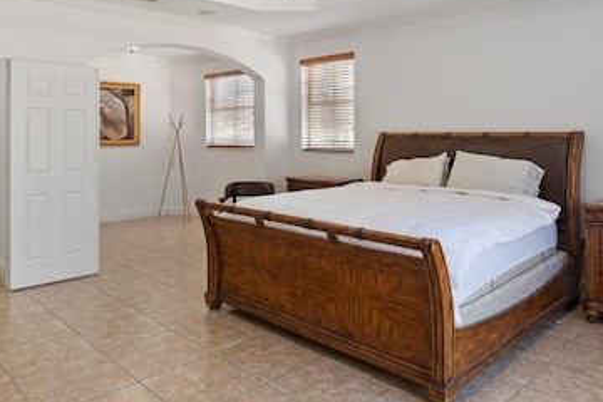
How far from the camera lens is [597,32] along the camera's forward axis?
393cm

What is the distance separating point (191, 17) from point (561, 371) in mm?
4438

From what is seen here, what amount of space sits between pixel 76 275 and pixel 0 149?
1386mm

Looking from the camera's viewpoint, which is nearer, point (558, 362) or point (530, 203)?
point (558, 362)

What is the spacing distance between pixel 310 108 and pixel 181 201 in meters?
3.27

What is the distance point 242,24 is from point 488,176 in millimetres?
3079

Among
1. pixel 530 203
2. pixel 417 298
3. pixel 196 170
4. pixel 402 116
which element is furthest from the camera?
pixel 196 170

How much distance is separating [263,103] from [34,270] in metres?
3.14

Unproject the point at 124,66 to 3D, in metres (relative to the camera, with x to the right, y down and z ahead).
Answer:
(-2.77, -2.13, 7.51)

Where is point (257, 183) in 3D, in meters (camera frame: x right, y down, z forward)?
(-0.53, -0.23, 5.88)

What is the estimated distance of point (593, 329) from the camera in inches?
142

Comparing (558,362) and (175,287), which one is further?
(175,287)

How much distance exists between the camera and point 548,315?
3.60 metres

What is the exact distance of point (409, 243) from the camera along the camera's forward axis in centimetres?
250

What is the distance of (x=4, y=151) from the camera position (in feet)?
14.5

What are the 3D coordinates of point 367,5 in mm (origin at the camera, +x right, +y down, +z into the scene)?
(643, -1902, 4613)

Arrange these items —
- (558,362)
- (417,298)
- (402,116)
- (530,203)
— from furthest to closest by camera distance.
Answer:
(402,116)
(530,203)
(558,362)
(417,298)

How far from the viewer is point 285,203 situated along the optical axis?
3.52 metres

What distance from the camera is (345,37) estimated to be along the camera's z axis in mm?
5703

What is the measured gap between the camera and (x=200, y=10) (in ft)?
15.6

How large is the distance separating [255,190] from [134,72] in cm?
337

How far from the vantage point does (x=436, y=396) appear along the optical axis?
2.56m

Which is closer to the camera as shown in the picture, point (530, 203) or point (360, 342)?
point (360, 342)
